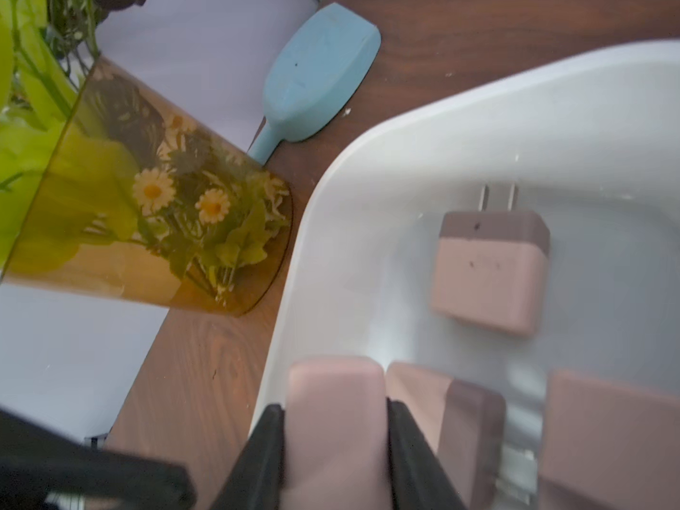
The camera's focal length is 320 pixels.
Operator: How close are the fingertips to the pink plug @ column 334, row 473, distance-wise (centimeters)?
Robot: 1.6
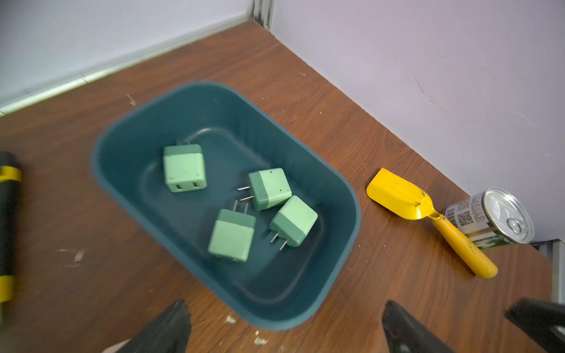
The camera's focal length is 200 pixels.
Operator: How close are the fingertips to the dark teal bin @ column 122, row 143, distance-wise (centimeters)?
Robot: 20.8
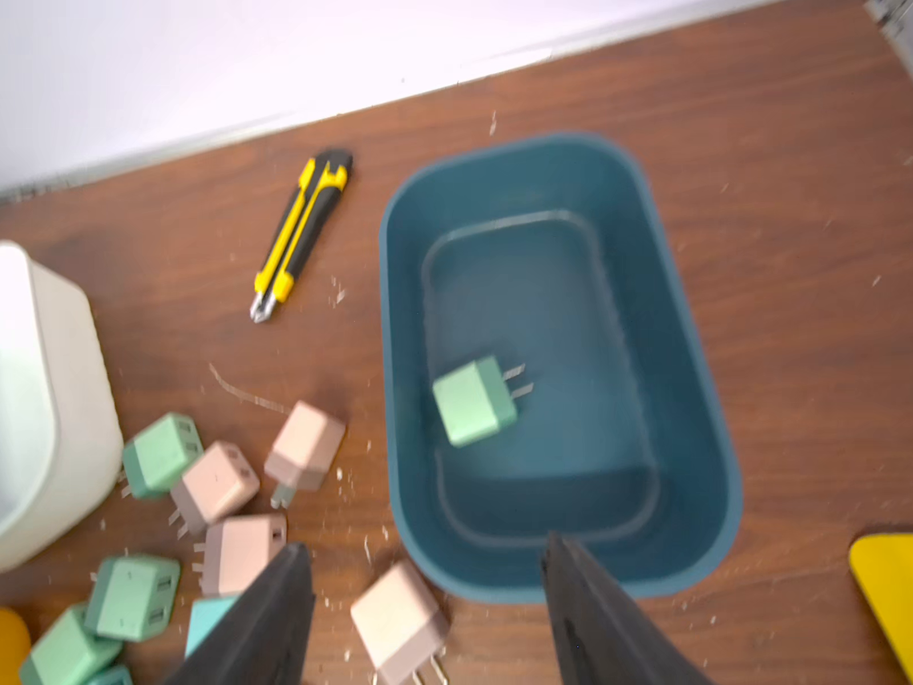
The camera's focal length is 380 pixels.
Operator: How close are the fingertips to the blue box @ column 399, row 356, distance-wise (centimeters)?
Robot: 15.0
